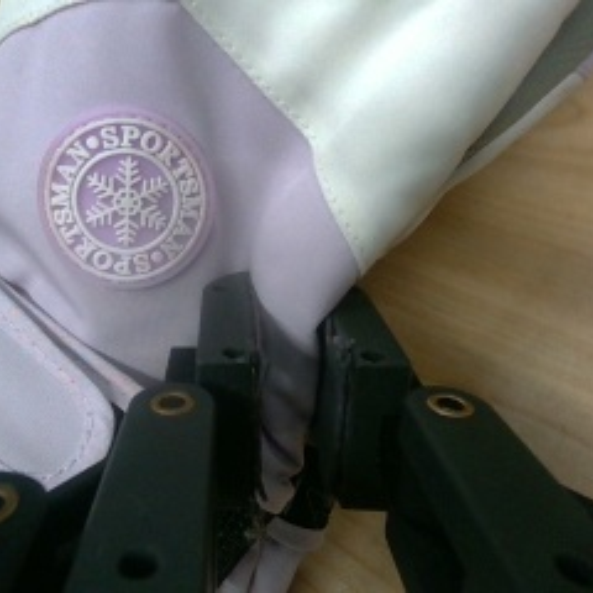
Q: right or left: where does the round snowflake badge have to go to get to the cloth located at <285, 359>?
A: right
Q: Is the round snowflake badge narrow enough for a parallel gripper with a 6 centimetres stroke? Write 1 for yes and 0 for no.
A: 1
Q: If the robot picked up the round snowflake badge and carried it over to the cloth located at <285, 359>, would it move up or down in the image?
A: down
